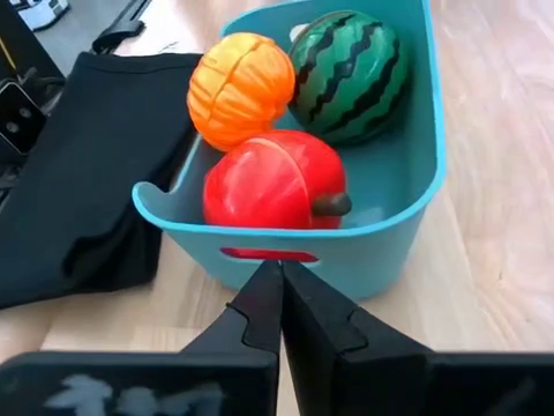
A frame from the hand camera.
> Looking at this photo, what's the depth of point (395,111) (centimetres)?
20.3
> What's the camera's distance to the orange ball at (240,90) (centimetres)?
15.9
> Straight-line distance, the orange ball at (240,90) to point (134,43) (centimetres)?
28.5
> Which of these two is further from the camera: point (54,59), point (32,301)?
point (54,59)
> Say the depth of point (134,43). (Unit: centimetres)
37.9
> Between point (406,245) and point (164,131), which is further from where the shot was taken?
point (164,131)
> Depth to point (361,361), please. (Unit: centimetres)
5.2
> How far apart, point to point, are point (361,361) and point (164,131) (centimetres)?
21.1
